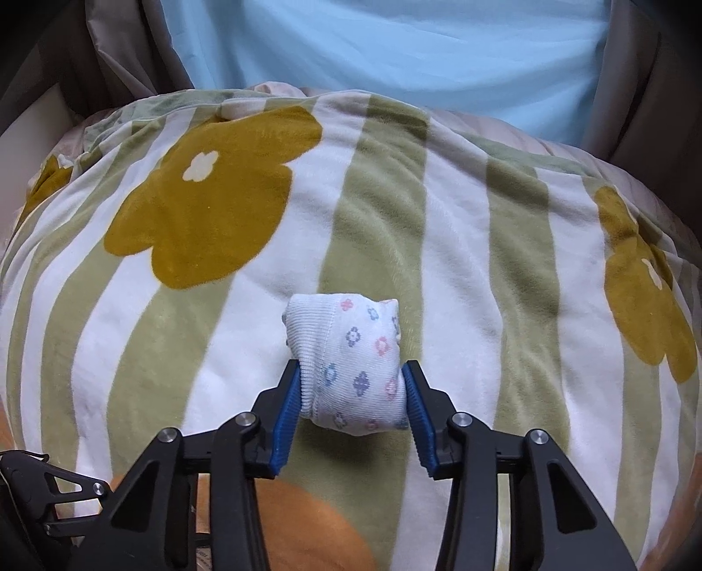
Comparing how far the rolled white sock at (351,364) and the fleece blanket at (377,210) are from the camera, the nearer is the rolled white sock.
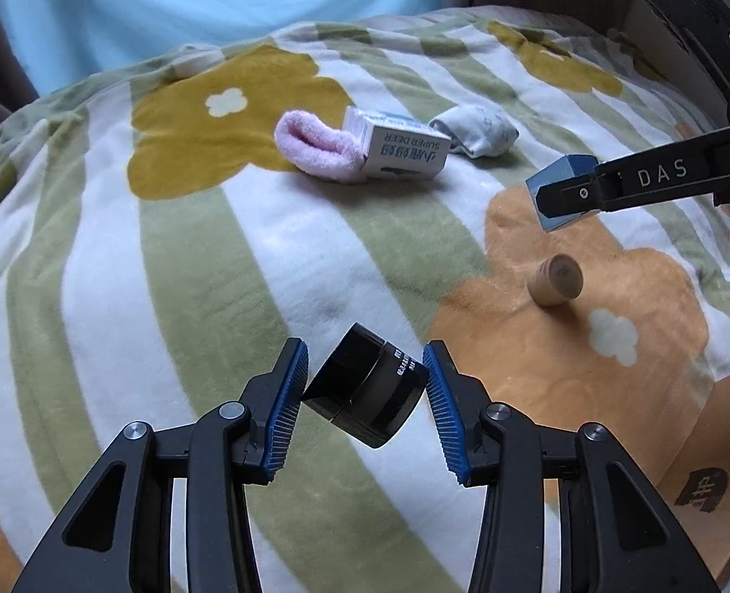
Comparing how far the small wooden cylinder at (555,279) and the black jar at (366,394) are from the camera, the nearer is the black jar.
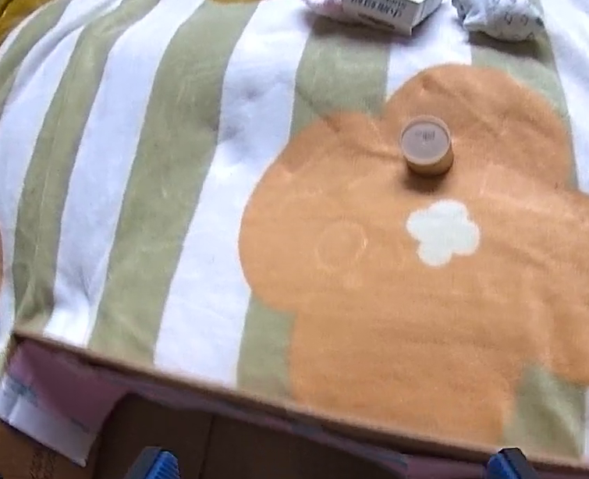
Comparing how far the small tan cylinder at (427,148) and pixel (381,88) are from the camera, the nearer is the small tan cylinder at (427,148).
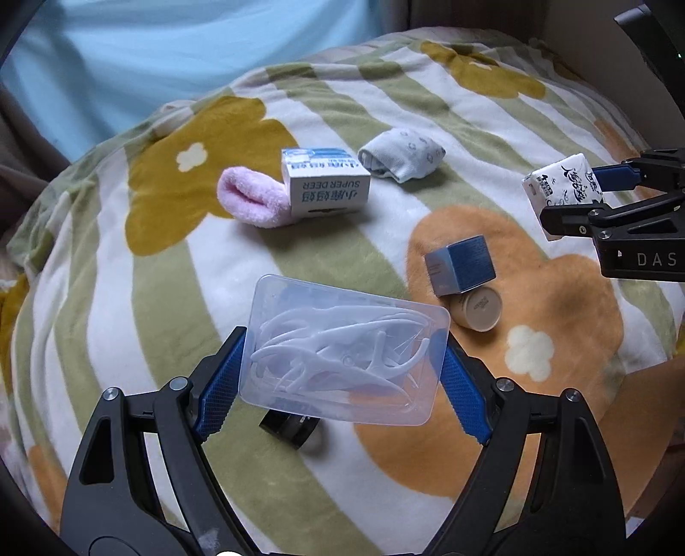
Comparing how far the small black jar at (287,427) and the pink sock at (251,200) are from the camera, the nearer is the small black jar.
